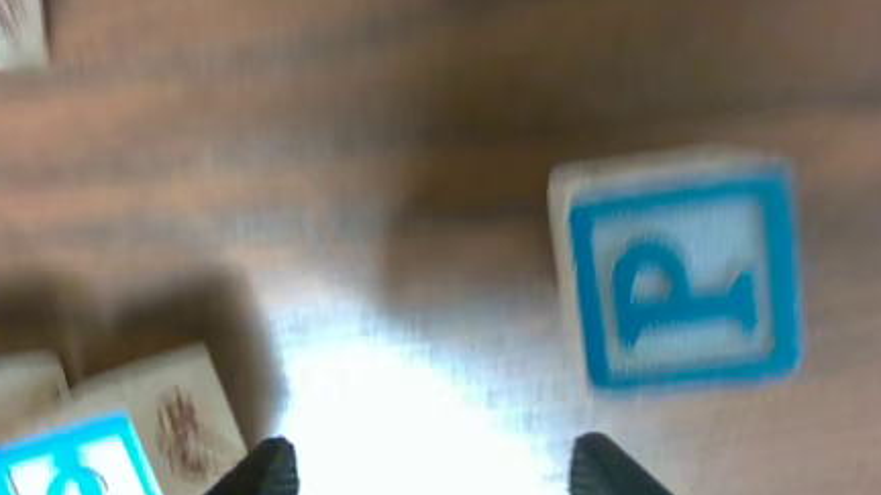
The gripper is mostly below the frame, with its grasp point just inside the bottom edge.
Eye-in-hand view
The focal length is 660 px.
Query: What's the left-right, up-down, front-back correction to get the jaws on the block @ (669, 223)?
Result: 0.033 m right, 0.037 m up and 0.011 m forward in the hand's frame.
